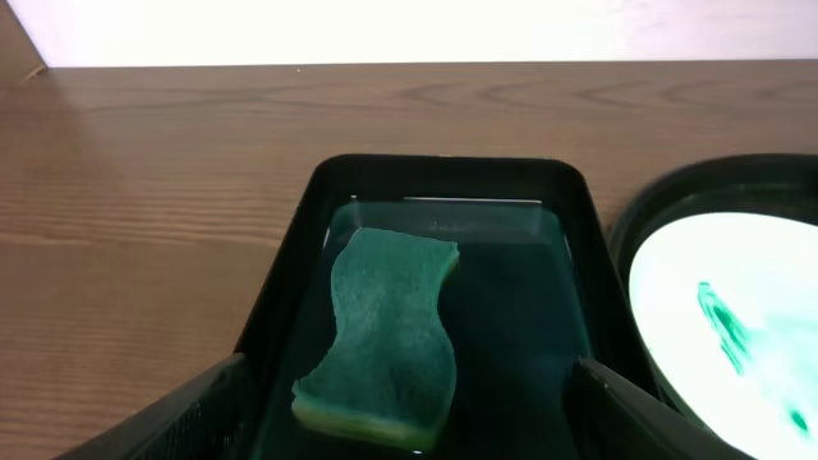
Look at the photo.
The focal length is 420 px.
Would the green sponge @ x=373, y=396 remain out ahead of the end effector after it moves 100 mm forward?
No.
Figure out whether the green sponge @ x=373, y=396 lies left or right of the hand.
left
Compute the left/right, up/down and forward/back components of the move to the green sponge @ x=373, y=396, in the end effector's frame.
16 mm to the left, 75 mm down and 62 mm forward.
